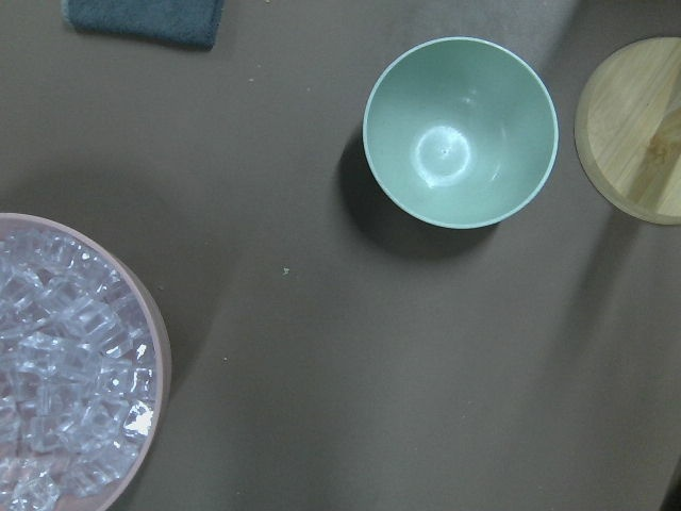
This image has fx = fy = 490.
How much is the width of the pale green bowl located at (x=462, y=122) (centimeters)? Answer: I'd estimate 13.3 centimeters.
